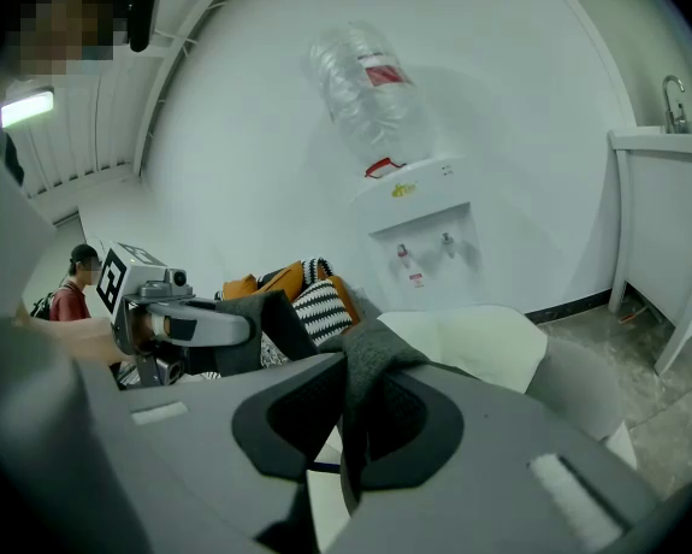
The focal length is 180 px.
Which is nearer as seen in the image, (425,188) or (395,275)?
(425,188)

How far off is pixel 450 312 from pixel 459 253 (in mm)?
144

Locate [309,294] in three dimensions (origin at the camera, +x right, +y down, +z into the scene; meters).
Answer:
(-0.157, 0.076, 0.784)

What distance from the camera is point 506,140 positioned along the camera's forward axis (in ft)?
1.280

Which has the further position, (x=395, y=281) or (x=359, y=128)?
(x=395, y=281)

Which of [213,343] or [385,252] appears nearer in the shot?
[213,343]

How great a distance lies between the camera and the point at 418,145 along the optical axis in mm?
358

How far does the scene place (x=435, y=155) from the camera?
374 mm

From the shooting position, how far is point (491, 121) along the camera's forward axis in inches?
14.99

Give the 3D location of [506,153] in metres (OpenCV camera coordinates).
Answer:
(0.547, -0.418, 0.412)

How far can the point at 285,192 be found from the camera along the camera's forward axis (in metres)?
0.851

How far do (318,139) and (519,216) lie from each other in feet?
2.848

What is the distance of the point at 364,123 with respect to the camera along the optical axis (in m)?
0.352

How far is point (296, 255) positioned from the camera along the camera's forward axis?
3.357 feet

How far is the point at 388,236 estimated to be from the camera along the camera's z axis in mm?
437

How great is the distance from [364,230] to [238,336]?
370 millimetres

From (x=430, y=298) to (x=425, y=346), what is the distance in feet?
0.549

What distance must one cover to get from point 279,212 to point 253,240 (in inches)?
13.16

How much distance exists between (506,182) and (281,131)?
3.234ft

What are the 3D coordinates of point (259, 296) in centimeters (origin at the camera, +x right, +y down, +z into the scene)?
(-9.2, 2.2, 18.6)

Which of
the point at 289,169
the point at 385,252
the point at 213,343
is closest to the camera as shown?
the point at 213,343

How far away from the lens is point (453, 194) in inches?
12.61

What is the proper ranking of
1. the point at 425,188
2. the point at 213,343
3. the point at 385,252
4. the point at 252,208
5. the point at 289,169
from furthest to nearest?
the point at 252,208, the point at 289,169, the point at 385,252, the point at 425,188, the point at 213,343
